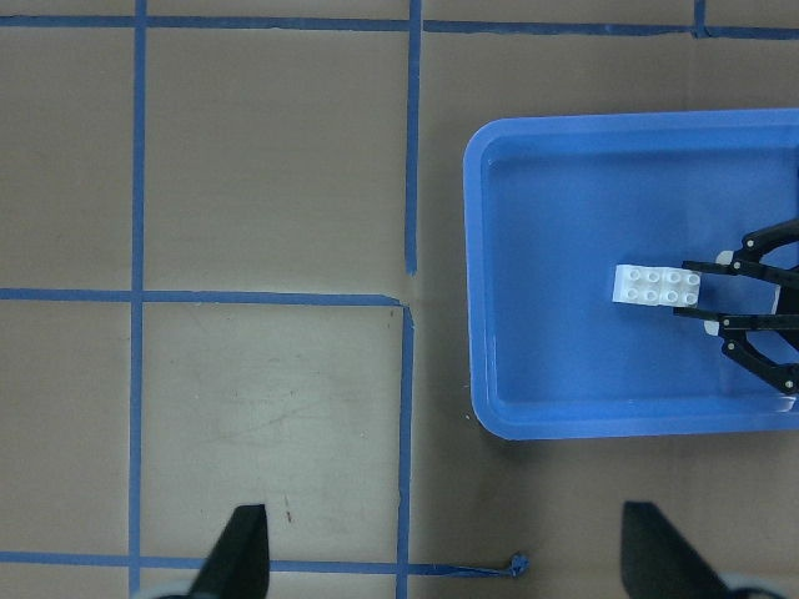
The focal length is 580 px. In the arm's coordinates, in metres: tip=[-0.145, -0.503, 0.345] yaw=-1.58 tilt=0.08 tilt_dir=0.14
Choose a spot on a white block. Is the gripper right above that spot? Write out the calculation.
White block: pixel (647, 286)
Spot straight below the gripper: (422, 356)
Offset right in the image ≈ 0.188 m
Offset up in the image ≈ 0.062 m
Image right, in the arm's axes = (cos(yaw), sin(yaw)) = (cos(-1.58), sin(-1.58)) = (-0.009, -1.000)
Image up, in the arm's axes = (-sin(yaw), cos(yaw)) = (1.000, -0.009)
Move = offset right × image right + offset up × image up = 0.188 × (-0.009, -1.000) + 0.062 × (1.000, -0.009) = (0.060, -0.189) m
Goal = tip + move = (-0.145, -0.503) + (0.060, -0.189) = (-0.085, -0.692) m
Length of the move = √(0.060² + (-0.189)²) = 0.198 m
Lined up (within 0.02 m)? 0.198 ≥ 0.02, so no
